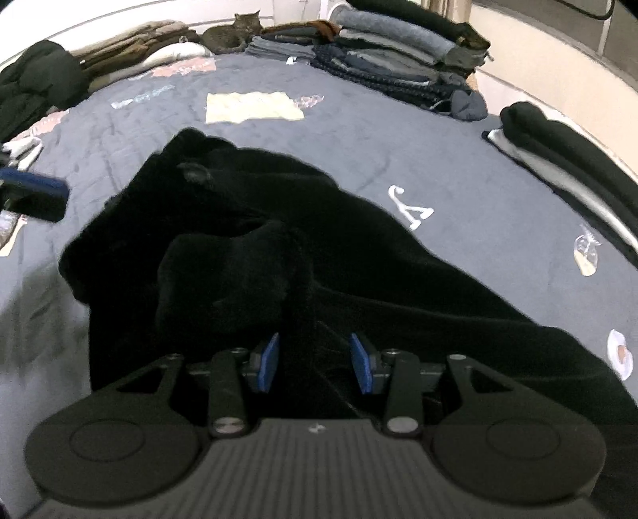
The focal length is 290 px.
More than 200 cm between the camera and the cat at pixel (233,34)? No.
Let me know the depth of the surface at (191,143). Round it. Looks like 32 cm.
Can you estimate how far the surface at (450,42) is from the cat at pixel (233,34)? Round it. Around 97 cm.
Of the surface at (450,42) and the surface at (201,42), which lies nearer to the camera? Pretty sure it's the surface at (450,42).
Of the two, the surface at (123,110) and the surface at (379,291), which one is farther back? The surface at (123,110).
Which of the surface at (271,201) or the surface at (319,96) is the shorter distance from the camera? The surface at (271,201) sits closer.
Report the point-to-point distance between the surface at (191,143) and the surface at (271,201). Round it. About 16 cm apart.
